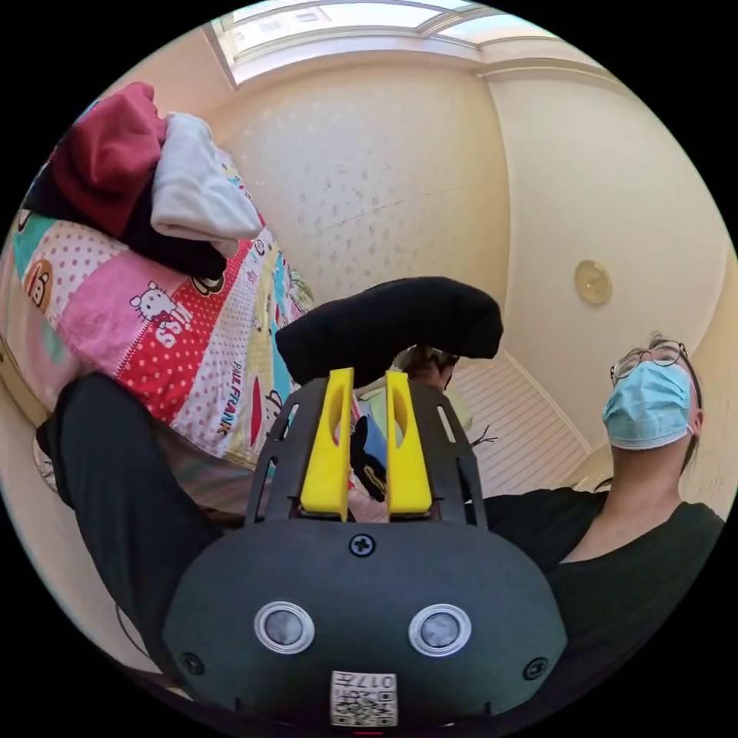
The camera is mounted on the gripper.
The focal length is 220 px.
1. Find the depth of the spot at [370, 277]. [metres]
Relative to the camera, the spot at [370, 277] sits at a depth of 1.973 metres.
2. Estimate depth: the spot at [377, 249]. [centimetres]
The spot at [377, 249] sits 180.1 centimetres from the camera.
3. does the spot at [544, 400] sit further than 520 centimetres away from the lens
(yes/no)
no
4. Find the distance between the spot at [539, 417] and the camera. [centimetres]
Looking through the camera, the spot at [539, 417] is about 259.2 centimetres away.
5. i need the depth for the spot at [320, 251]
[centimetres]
Along the camera's viewing axis, the spot at [320, 251] is 166.1 centimetres out.
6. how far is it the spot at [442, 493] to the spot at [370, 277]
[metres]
The distance of the spot at [442, 493] from the spot at [370, 277] is about 2.144 metres.
